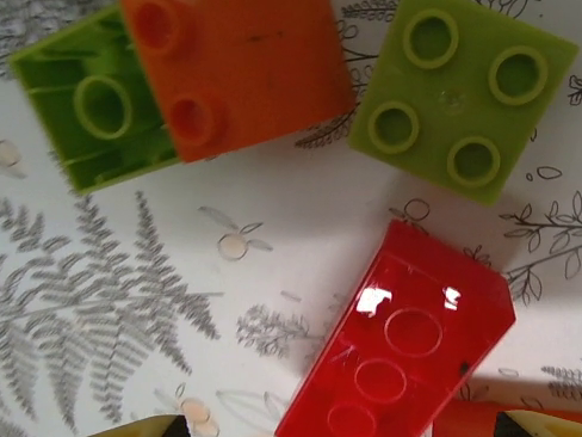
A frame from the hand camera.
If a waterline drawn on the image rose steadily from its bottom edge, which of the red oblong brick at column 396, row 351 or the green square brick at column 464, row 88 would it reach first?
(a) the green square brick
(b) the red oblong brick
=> b
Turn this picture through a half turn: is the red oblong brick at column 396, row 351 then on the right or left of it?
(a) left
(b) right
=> a
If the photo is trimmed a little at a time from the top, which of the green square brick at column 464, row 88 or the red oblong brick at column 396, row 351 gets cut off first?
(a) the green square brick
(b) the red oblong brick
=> a
